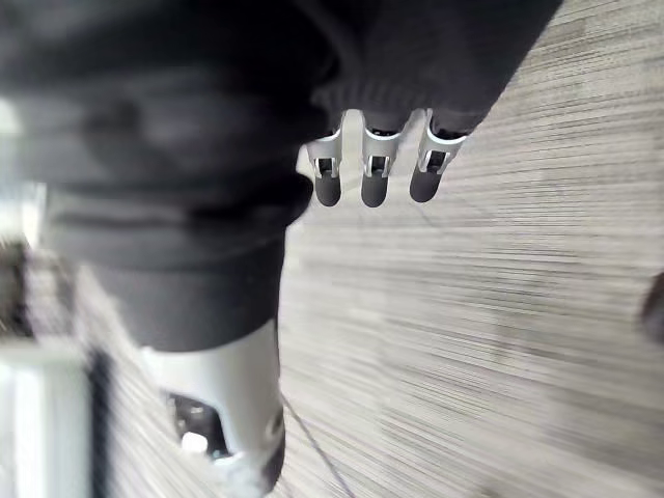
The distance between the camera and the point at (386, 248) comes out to seventy-one centimetres.
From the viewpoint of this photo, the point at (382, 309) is seventy-one centimetres away.
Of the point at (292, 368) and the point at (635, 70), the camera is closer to the point at (635, 70).
